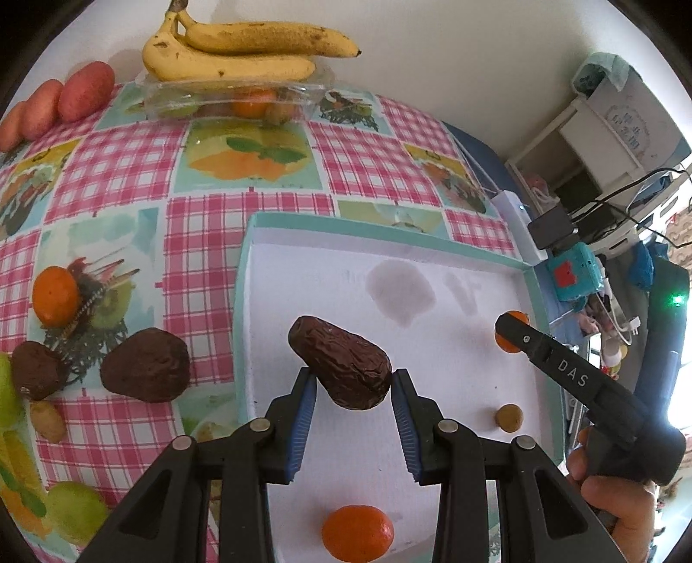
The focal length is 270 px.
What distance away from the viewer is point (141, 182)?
0.133m

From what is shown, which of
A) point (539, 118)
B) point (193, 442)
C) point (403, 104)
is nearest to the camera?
point (193, 442)

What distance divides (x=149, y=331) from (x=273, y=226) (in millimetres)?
90

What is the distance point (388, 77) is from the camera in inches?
11.47

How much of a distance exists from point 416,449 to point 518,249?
0.325 metres

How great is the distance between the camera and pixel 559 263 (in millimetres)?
329

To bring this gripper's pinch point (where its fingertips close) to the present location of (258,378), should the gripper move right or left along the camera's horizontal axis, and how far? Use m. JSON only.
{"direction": "left", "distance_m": 0.049}

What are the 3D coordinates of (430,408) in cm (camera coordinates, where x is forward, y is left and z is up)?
(8.4, -2.8, -3.6)

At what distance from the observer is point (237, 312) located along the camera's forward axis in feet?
0.377

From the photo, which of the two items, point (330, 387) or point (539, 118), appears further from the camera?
point (539, 118)

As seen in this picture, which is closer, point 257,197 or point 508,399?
point 257,197

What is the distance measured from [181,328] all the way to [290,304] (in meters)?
0.067

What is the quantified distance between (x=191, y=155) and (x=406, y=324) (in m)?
0.211

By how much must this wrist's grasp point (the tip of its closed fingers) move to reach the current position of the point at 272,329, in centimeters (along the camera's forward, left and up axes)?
(1.5, 4.4, 2.1)

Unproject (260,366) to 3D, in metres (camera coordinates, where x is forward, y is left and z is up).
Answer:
(0.136, 0.049, -0.033)

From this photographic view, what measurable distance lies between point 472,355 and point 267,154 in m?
0.237

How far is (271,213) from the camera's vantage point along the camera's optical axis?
0.137m

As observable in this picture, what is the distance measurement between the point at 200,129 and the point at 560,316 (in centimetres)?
50.9

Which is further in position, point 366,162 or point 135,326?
point 366,162

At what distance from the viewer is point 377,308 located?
17.9cm

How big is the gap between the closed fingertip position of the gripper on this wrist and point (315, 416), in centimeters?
3.4

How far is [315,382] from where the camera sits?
4.51 inches

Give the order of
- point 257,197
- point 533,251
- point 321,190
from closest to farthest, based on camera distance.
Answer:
1. point 257,197
2. point 321,190
3. point 533,251

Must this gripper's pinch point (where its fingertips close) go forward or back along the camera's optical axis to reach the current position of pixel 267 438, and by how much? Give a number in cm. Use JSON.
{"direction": "back", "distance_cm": 6.2}

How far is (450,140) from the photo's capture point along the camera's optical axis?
346 mm

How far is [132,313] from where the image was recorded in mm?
115

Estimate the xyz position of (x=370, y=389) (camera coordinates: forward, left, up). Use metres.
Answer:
(0.109, -0.008, -0.036)
